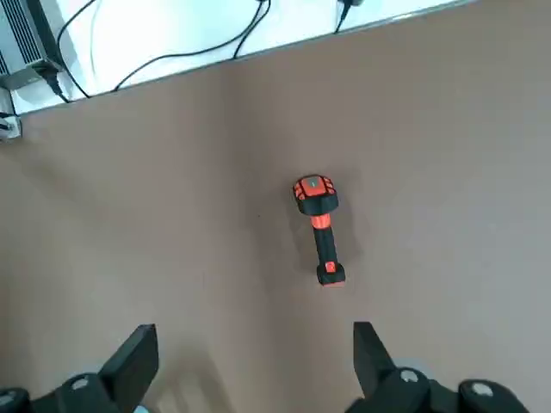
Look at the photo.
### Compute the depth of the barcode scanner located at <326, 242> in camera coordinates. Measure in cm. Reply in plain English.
That's 56.8 centimetres.

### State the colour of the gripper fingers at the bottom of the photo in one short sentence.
The gripper fingers are black.

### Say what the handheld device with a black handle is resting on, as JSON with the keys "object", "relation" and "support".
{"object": "handheld device", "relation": "on", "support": "brown surface"}

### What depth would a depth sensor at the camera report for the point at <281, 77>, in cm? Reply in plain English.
Somewhere near 62.3 centimetres.

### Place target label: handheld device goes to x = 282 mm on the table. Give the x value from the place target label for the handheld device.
282 mm

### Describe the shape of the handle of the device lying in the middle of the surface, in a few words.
Long, straight and narrow

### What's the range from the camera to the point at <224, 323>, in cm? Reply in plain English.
I'd say 64.9 centimetres.

